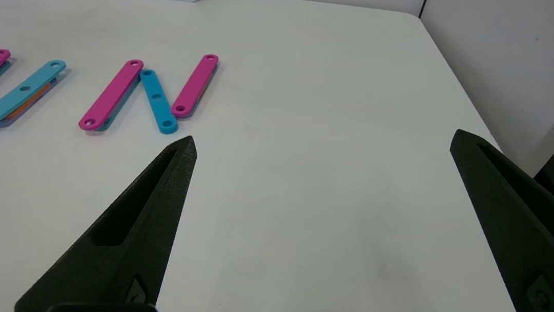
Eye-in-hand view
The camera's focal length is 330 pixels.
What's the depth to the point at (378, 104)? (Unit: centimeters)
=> around 40.3 centimeters
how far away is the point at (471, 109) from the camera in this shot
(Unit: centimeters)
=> around 41.1 centimeters
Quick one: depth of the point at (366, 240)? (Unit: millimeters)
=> around 259 millimeters
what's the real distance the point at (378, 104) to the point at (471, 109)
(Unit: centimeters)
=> around 12.5 centimeters
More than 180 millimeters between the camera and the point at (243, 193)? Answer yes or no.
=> yes
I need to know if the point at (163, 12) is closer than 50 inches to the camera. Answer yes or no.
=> yes
